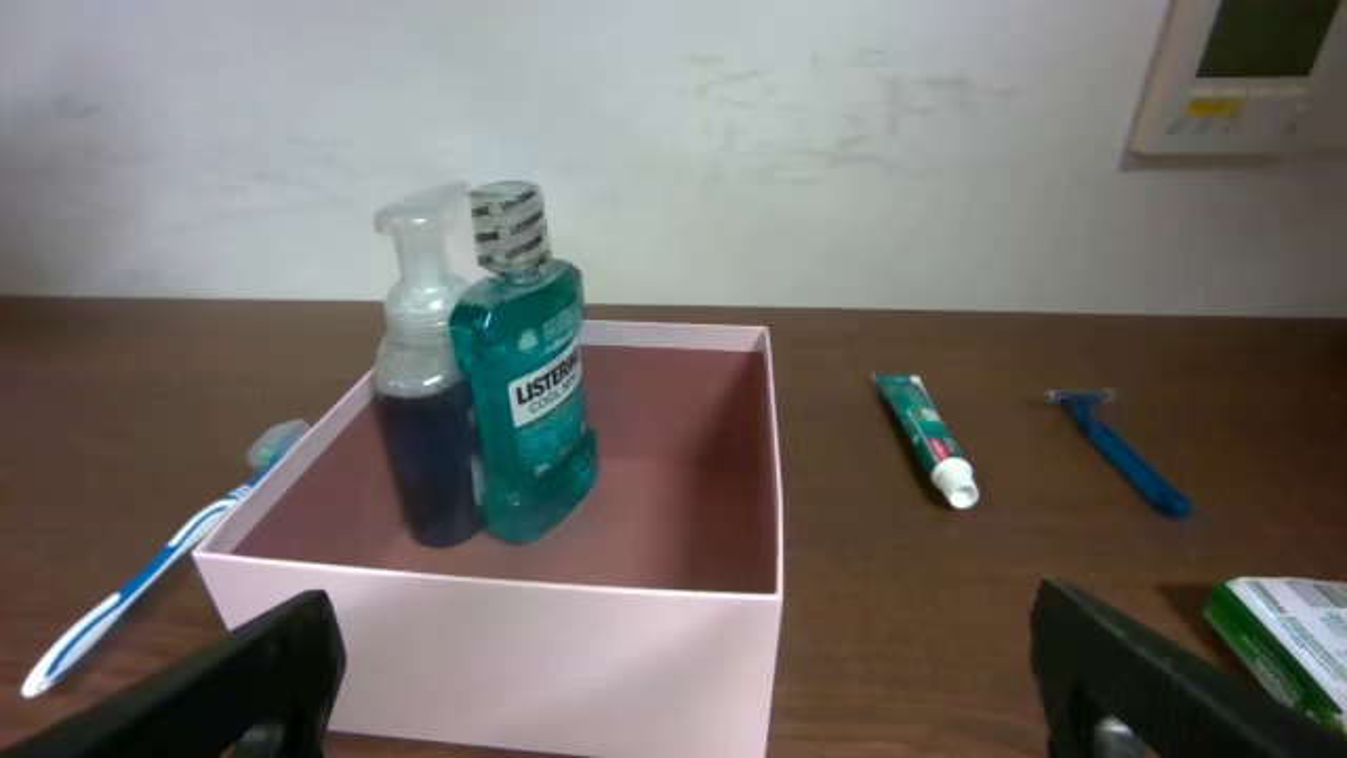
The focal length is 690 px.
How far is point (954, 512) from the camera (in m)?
0.38
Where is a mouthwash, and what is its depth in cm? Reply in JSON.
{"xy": [520, 308], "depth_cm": 29.9}
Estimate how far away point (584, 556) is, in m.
0.35
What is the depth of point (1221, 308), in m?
0.60
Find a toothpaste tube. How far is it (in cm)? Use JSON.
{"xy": [941, 460], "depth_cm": 38.5}
